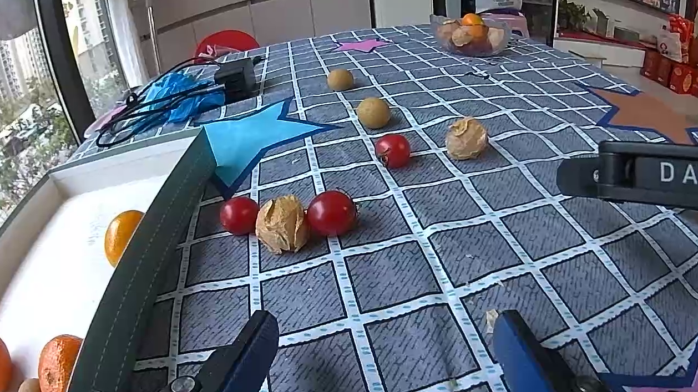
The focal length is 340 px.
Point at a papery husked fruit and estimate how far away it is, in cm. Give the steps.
Pixel: (282, 224)
Edges: (274, 199), (287, 252)
Span in pixels = sqrt((287 - 274)**2 + (252 - 199)**2) = 55 px
Real span ~ 2.7 cm
Depth = focal length * real span / span in pixels = 340 * 2.7 / 55 = 16.7 cm
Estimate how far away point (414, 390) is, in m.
0.112
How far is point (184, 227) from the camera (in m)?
0.185
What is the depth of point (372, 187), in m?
0.205
